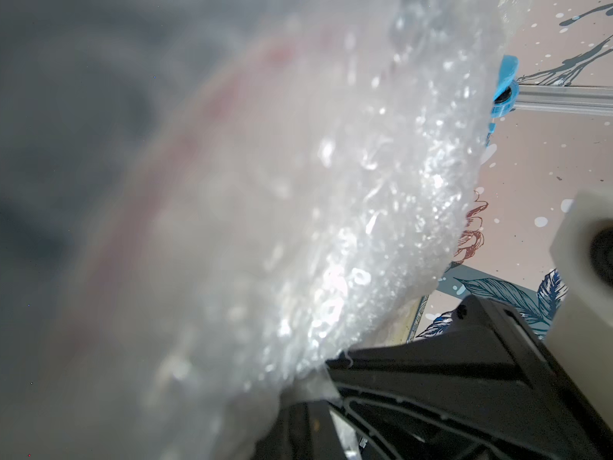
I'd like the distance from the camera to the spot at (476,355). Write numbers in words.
Eleven centimetres.
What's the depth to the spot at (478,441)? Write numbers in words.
Ten centimetres.
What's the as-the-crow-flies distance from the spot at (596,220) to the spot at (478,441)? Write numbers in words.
Eight centimetres.
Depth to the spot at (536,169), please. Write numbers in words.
Sixty-eight centimetres.
